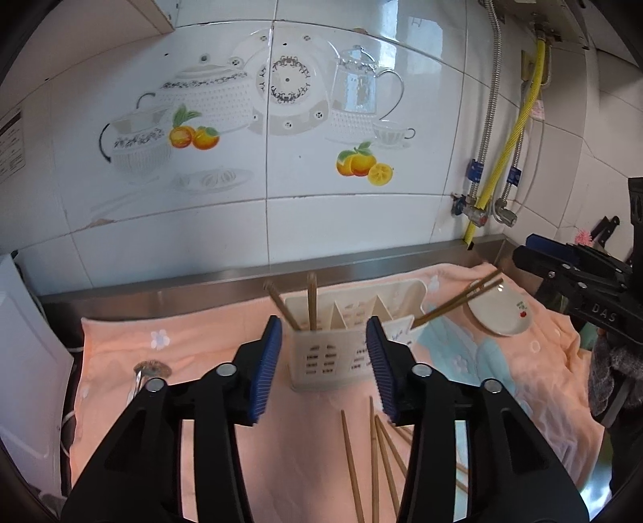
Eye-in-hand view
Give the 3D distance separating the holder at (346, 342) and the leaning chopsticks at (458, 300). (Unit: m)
0.150 meters.
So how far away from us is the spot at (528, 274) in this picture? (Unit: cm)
50.3 centimeters.
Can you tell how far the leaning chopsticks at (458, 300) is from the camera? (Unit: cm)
27.5 centimeters.
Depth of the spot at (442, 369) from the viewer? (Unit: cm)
36.2 centimeters.
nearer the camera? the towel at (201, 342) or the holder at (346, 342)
The holder.
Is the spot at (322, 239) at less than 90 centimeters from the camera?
Yep.
